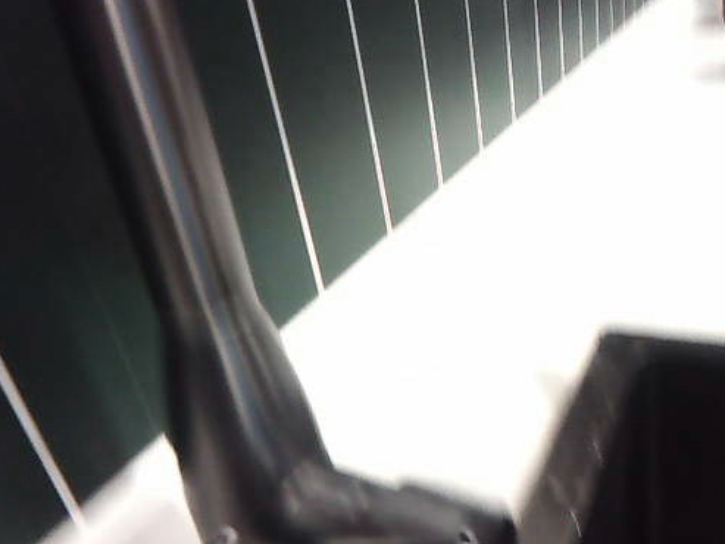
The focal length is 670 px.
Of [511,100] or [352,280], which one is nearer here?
[352,280]

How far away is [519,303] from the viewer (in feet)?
1.37

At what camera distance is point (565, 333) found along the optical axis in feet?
1.24

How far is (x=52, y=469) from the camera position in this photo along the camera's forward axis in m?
0.23

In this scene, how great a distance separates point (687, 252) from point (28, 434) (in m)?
0.39

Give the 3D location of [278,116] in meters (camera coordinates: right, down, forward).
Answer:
(-0.039, -0.072, 0.316)

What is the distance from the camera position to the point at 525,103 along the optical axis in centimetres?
60.3

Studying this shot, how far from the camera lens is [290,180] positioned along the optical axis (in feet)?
1.07

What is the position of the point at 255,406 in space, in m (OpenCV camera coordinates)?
(-0.028, 0.035, 0.176)

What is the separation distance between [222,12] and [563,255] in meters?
0.28

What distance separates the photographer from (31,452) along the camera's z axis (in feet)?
0.73

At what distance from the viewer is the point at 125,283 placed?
0.822 feet

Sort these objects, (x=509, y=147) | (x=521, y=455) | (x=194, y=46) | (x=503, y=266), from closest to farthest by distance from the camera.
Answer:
(x=194, y=46) → (x=521, y=455) → (x=503, y=266) → (x=509, y=147)

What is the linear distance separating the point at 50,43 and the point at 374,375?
0.748 ft

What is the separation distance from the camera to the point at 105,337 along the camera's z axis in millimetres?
245

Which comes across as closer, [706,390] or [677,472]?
[706,390]

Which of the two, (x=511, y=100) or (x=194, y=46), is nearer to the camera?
(x=194, y=46)

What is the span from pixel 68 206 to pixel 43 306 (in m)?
0.03

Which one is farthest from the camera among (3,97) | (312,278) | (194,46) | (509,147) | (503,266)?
(509,147)

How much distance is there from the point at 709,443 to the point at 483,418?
0.438 ft

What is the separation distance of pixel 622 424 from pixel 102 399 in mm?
234

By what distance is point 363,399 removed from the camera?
1.176 ft

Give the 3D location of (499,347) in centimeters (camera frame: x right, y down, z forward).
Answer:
(7.9, 4.4, 37.8)
